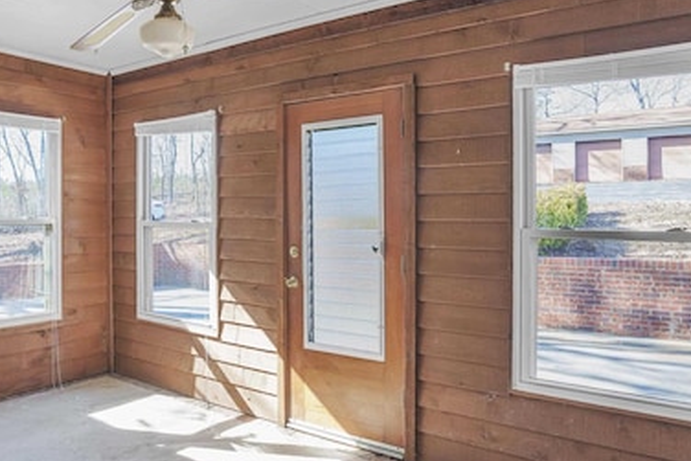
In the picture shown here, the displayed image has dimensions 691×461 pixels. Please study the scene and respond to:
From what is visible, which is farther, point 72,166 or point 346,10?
point 72,166

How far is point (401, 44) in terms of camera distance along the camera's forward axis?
127 inches

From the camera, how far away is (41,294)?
14.1ft

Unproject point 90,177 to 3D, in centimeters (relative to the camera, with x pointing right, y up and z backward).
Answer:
(-205, 43, -458)

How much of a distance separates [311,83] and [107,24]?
1414 mm

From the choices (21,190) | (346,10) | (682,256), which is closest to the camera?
(682,256)

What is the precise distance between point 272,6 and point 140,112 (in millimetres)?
1731

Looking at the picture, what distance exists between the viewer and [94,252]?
4.63 m

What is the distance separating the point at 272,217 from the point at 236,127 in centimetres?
68

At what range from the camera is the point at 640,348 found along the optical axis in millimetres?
2725

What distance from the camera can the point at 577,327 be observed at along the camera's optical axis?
113 inches

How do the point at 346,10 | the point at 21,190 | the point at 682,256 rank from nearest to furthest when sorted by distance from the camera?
the point at 682,256 < the point at 346,10 < the point at 21,190

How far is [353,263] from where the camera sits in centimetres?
344

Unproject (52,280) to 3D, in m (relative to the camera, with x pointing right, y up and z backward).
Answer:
(-2.23, -0.38, -4.33)

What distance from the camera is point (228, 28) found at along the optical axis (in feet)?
12.0

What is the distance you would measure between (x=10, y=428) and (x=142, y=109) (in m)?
2.42

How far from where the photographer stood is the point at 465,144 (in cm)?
305

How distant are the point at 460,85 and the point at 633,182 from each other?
3.02ft

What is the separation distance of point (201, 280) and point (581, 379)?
8.32ft

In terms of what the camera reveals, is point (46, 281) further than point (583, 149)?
Yes

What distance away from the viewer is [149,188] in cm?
451

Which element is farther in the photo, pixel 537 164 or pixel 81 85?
pixel 81 85

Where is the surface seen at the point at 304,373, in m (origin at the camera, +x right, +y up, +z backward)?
(-0.26, -0.87, -3.63)
